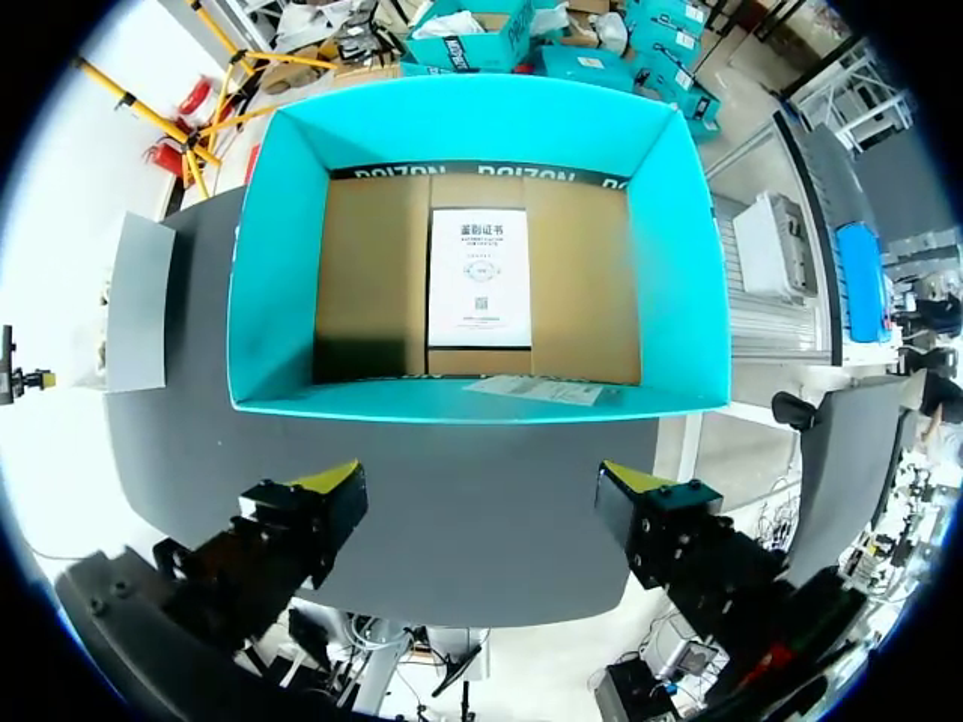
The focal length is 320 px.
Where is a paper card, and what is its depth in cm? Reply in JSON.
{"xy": [479, 300], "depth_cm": 34.6}
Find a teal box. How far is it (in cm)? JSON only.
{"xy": [328, 136], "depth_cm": 24.6}
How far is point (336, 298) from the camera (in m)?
0.341
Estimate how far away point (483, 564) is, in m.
0.355
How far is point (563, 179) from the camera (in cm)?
33.6
